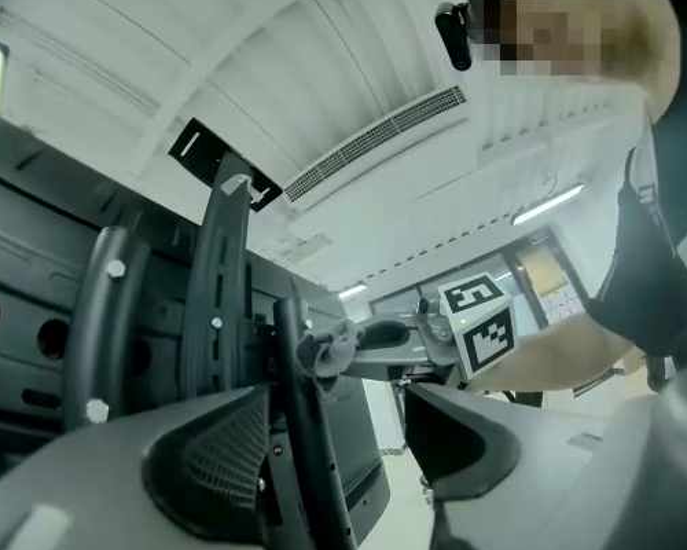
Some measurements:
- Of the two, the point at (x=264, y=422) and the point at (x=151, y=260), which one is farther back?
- The point at (x=151, y=260)
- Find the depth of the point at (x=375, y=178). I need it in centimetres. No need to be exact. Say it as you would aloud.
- One hundred forty-five centimetres
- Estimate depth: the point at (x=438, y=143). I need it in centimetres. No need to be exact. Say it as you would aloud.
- One hundred twenty-five centimetres
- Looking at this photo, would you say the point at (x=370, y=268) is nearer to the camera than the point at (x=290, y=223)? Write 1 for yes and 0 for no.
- 0
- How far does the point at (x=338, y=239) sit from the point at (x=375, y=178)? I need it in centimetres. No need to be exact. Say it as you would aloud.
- Seventy-four centimetres
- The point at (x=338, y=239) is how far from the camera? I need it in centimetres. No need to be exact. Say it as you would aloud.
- Two hundred three centimetres
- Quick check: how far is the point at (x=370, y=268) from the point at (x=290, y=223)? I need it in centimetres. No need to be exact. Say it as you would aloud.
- Two hundred five centimetres
